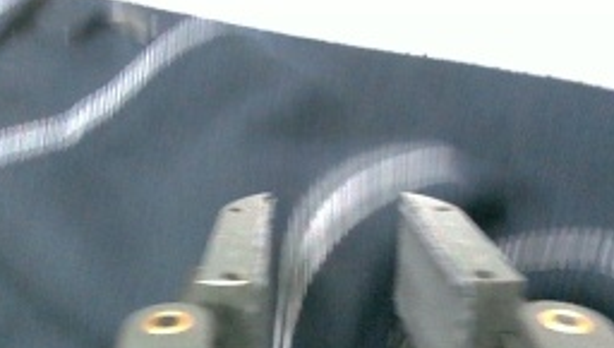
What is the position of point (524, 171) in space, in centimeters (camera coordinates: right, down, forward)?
(7.0, -0.1, 17.0)

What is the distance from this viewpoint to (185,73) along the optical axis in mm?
224

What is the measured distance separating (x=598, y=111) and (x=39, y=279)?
0.200 metres

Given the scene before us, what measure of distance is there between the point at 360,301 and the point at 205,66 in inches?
5.17

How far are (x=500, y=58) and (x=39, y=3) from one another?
0.815 feet

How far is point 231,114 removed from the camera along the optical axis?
206mm

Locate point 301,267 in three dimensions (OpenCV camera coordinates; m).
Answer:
(-0.002, 0.027, 0.146)

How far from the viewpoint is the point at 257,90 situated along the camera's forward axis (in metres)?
0.211

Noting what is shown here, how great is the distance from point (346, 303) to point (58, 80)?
0.192m

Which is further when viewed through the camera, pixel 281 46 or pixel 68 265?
pixel 281 46

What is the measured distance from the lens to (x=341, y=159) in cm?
18.2

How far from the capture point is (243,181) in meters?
0.183

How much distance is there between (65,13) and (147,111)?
0.113 metres

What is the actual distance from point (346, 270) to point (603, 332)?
8.0 centimetres

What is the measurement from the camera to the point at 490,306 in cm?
7.6

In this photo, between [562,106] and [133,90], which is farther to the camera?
[133,90]

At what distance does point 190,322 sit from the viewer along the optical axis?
0.228 ft

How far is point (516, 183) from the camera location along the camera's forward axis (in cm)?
16.8

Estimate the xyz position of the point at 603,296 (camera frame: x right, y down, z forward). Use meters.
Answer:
(0.076, 0.032, 0.135)

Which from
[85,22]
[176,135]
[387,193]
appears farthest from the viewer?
[85,22]

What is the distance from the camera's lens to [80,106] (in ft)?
0.765

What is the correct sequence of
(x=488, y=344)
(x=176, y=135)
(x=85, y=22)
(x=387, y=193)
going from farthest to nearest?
(x=85, y=22)
(x=176, y=135)
(x=387, y=193)
(x=488, y=344)
